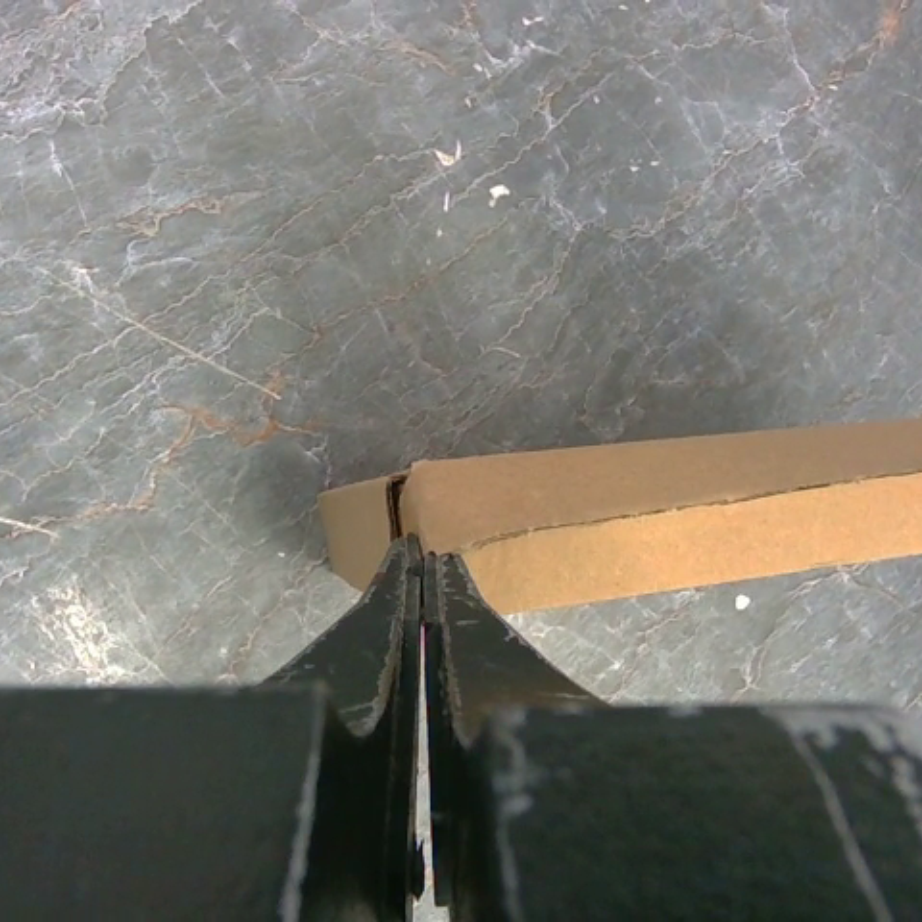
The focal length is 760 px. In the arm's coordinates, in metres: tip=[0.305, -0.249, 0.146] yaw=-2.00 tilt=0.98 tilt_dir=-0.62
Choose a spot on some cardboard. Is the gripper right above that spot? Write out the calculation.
Cardboard: at (565, 527)
Spot straight below the gripper: (337, 547)
Offset right in the picture ≈ 0.025 m
Offset up in the picture ≈ 0.007 m
Picture right, in the arm's axes = (cos(yaw), sin(yaw)) = (cos(-2.00), sin(-2.00)) = (-0.416, -0.909)
Picture up, in the arm's axes = (-sin(yaw), cos(yaw)) = (0.909, -0.416)
Move = offset right × picture right + offset up × picture up = 0.025 × (-0.416, -0.909) + 0.007 × (0.909, -0.416) = (-0.004, -0.026) m
New position = tip + move = (0.305, -0.249) + (-0.004, -0.026) = (0.301, -0.275) m
Distance to move = √((-0.004)² + (-0.026)²) = 0.026 m
Lined up (within 0.02 m)? 0.026 ≥ 0.02, so no
